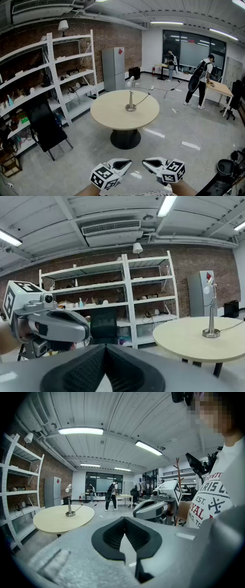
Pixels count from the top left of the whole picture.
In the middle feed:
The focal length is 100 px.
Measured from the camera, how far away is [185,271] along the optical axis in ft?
8.957

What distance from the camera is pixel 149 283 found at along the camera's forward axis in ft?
8.546

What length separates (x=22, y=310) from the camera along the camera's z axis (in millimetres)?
122

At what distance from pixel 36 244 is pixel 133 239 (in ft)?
8.755

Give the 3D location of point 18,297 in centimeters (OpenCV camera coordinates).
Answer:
(-17.5, 0.7, 11.9)

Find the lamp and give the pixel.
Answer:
(211,311)

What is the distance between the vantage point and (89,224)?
1.900 meters

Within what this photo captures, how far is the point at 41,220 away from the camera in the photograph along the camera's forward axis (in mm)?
1347

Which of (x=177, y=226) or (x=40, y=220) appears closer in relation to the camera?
(x=40, y=220)

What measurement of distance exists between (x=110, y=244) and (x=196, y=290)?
2483mm

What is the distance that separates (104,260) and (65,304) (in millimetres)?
1501

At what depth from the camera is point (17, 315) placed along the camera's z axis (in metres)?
0.114

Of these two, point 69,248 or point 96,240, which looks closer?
point 96,240

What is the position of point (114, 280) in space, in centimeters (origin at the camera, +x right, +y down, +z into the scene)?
(-18.7, -33.4, 248.7)

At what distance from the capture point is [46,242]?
2089 mm

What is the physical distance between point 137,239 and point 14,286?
2.864 m

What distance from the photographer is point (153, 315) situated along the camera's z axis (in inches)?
91.70

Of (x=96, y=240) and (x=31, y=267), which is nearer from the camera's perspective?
(x=96, y=240)
